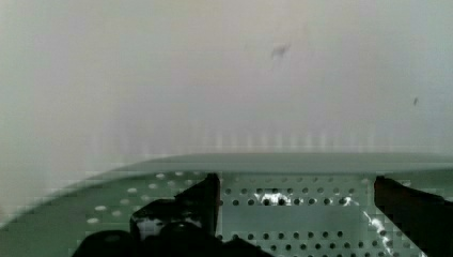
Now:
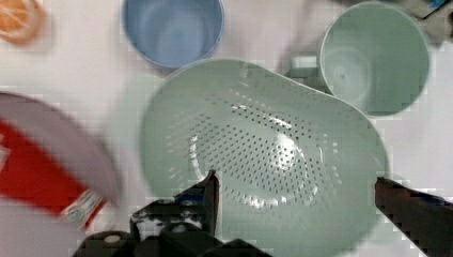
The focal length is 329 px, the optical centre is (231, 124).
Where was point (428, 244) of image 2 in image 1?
on the gripper
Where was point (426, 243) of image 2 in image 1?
on the gripper
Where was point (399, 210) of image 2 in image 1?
on the gripper
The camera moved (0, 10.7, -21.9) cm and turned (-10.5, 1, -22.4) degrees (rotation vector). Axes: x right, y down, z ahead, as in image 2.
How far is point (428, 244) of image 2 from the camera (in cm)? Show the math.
Same point in image 1: it moves with the camera, so can't triangulate
Estimated depth ≈ 12.7 cm
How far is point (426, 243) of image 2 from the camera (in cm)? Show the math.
Same point in image 1: it moves with the camera, so can't triangulate
Estimated depth ≈ 12.8 cm
